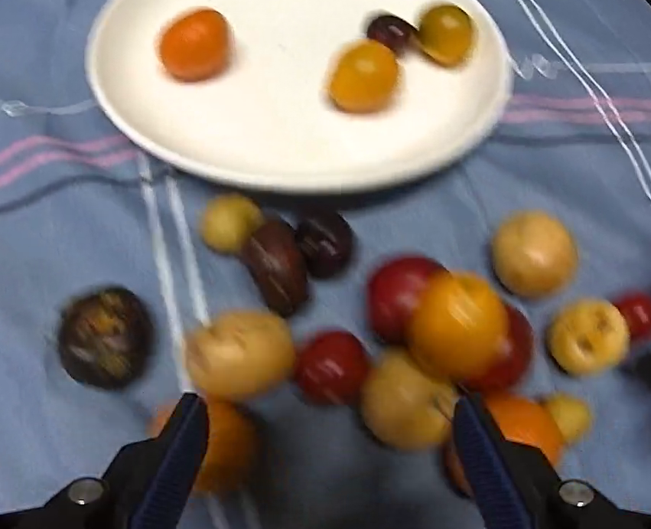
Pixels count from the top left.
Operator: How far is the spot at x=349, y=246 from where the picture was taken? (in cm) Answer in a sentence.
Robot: Seen from the camera, the spot at x=349, y=246 lies at a depth of 21.0 cm.
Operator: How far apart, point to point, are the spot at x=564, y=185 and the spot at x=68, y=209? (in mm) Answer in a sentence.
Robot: The real-world distance between the spot at x=564, y=185 and the spot at x=68, y=209 is approximately 281 mm.
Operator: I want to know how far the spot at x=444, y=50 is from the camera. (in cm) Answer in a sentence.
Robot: The spot at x=444, y=50 has a depth from the camera of 26.7 cm.
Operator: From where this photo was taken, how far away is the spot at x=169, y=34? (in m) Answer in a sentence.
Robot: Relative to the camera, the spot at x=169, y=34 sits at a depth of 0.234 m.
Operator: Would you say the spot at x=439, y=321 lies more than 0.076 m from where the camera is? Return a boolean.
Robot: True
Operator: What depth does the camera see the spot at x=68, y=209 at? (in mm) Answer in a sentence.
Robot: The spot at x=68, y=209 has a depth from the camera of 219 mm.
